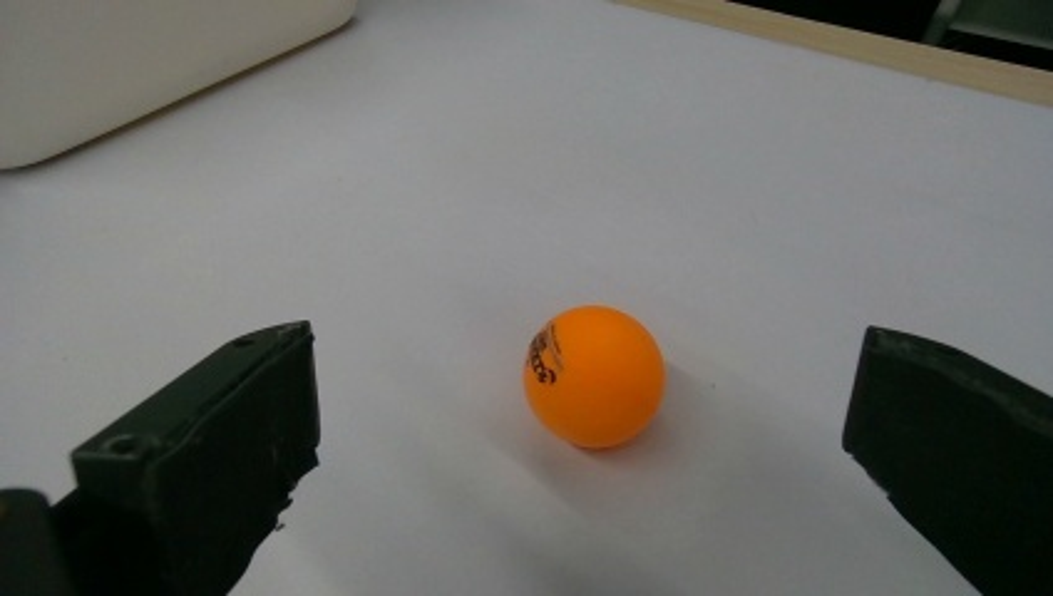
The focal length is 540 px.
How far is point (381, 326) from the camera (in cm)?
19.4
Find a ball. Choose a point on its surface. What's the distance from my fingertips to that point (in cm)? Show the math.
Where the fingertips would meet: at (568, 329), depth ~ 11.2 cm
Ball: at (594, 376), depth ~ 13.7 cm
Forward = object depth - fingertip depth = 13.7 - 11.2 = 2.5 cm
Right of the fingertips ~ 0.9 cm
Down from the fingertips ~ 1.3 cm
Straight-line distance = sqrt(forward**2 + right**2 + down**2) = sqrt(2.5**2 + 0.9**2 + 1.3**2) = 3.0 cm
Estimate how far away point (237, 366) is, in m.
0.062
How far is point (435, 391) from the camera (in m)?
0.175
